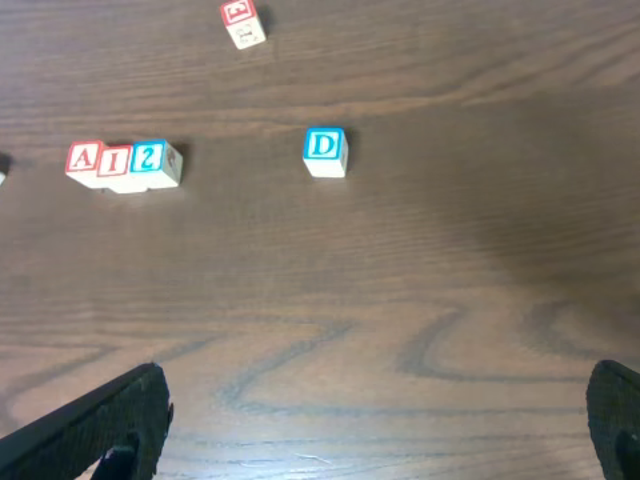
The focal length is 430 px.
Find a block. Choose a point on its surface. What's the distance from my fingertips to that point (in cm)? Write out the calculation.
Where the fingertips would meet: pixel (371, 397), depth ≈ 9.5 cm
Block: pixel (327, 148), depth ≈ 34.8 cm
Ahead = object depth - fingertip depth = 34.8 - 9.5 = 25.3 cm
Right of the fingertips ≈ -3.6 cm
Down from the fingertips ≈ -10.7 cm
Total distance = √(ahead² + right² + down²) = √(25.3² + (-3.6)² + (-10.7)²) = 27.7 cm
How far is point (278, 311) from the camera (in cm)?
34.0
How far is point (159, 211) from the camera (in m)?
0.381
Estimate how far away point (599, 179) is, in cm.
34.6
